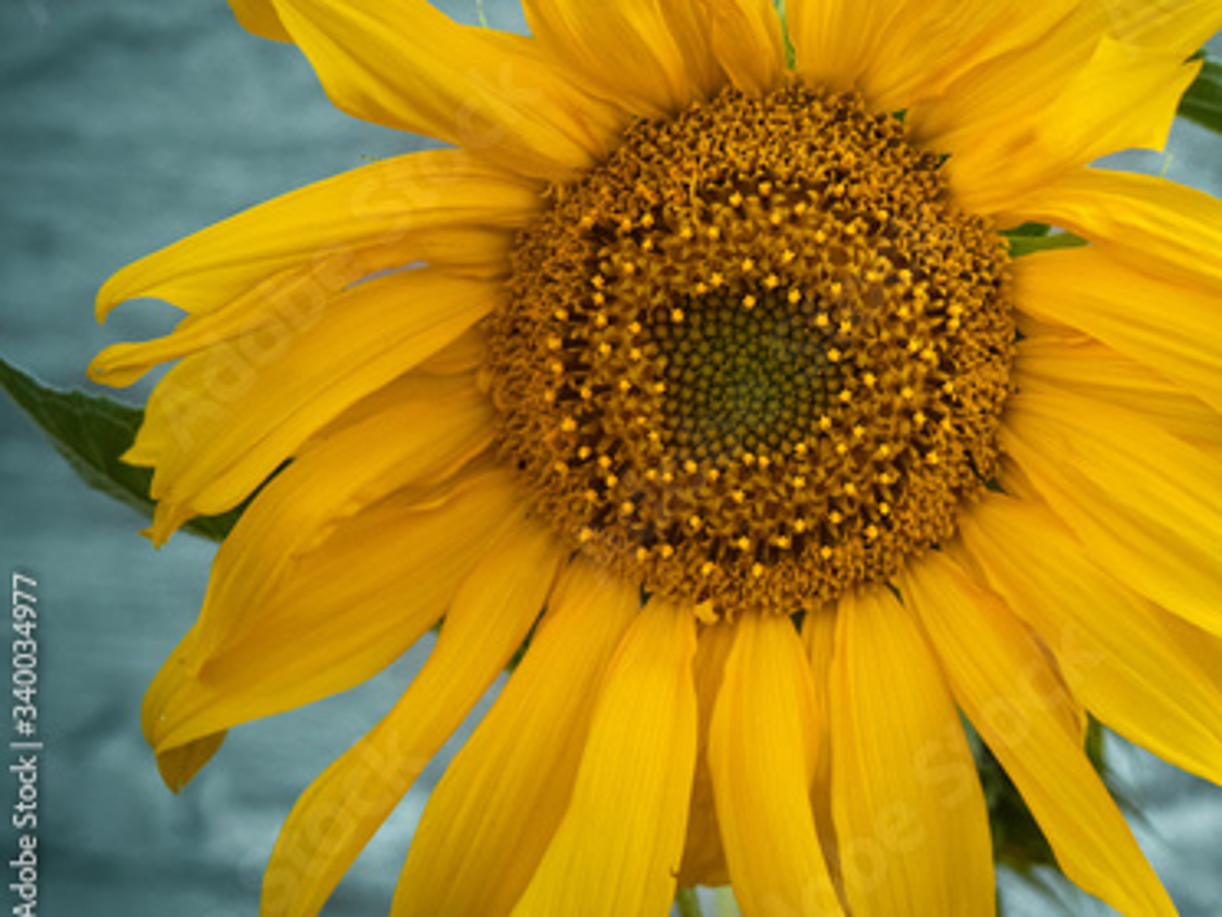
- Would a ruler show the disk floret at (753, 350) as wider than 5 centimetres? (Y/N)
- Y
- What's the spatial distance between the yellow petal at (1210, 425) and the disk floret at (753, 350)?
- 7.1 centimetres
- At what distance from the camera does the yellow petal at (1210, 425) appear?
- 33.7 centimetres
